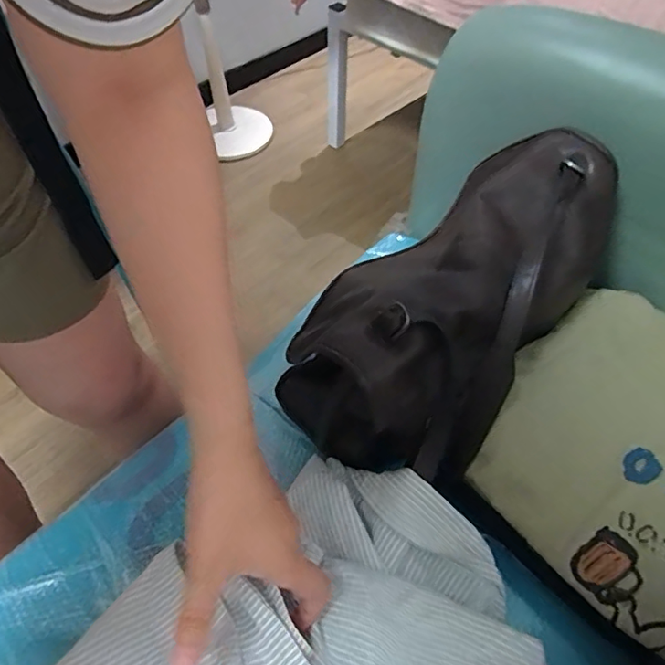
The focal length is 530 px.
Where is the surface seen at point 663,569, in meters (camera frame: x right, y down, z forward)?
(0.264, 0.189, 0.421)

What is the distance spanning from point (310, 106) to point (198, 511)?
5.293 feet

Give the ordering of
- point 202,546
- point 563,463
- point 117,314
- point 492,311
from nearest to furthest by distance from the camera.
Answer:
point 202,546 < point 492,311 < point 563,463 < point 117,314

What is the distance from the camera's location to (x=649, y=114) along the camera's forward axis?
0.48 metres

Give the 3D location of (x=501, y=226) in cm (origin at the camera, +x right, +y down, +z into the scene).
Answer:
(15.1, -9.5, 47.1)

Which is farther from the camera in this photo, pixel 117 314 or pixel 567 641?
pixel 117 314

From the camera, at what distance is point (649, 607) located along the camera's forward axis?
41.6cm

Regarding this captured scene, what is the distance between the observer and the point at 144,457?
22.31 inches

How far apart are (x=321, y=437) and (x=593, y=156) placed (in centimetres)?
36.8

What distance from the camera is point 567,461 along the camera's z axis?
0.47m

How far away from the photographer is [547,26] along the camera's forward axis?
21.15 inches

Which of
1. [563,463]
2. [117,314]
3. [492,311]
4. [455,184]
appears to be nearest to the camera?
[492,311]

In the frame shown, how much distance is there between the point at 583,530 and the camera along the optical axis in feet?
1.45

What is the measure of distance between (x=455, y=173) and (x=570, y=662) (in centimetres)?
55.5

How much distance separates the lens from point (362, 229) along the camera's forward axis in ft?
4.32

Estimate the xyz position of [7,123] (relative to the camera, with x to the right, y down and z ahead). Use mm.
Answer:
(-246, -158, 400)

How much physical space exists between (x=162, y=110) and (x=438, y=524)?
34.9 centimetres

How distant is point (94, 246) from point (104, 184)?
0.21 meters

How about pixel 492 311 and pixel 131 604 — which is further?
pixel 492 311

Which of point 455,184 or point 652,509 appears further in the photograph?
point 455,184

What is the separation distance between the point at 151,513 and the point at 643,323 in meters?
0.53

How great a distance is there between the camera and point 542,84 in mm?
558

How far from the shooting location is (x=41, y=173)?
0.43 meters
